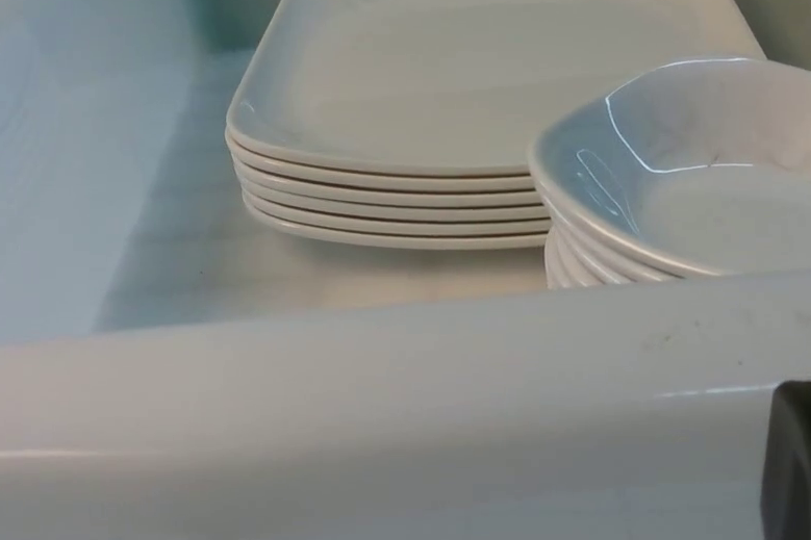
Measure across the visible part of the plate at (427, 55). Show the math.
Actual size ~ 23.6 cm
Edges: (244, 76), (758, 46)
Apparent size = sqrt((758 - 244)**2 + (76 - 46)**2) = 515 px
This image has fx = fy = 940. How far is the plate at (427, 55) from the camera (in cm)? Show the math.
Distance from the camera = focal length * actual size / apparent size = 940 * 23.6 / 515 = 43.1 cm
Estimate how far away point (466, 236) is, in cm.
36.7
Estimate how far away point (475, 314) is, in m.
0.146
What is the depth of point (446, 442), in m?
0.130
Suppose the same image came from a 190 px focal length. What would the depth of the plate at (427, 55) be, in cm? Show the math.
Distance from the camera = focal length * actual size / apparent size = 190 * 23.6 / 515 = 8.7 cm
